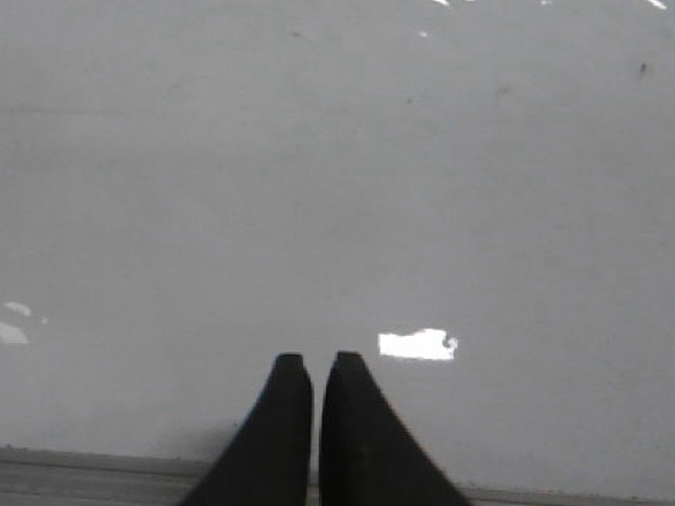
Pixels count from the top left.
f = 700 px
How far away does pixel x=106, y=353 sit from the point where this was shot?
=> About 16.2 centimetres.
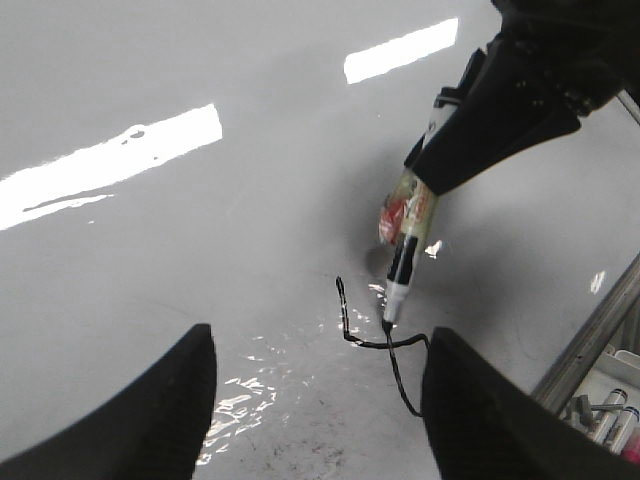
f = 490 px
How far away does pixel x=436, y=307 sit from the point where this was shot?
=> About 30.7 centimetres.
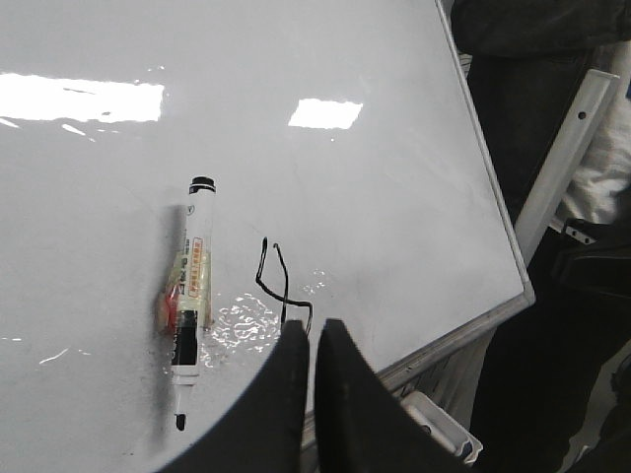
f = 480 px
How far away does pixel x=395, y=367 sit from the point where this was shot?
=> About 42.7 centimetres.
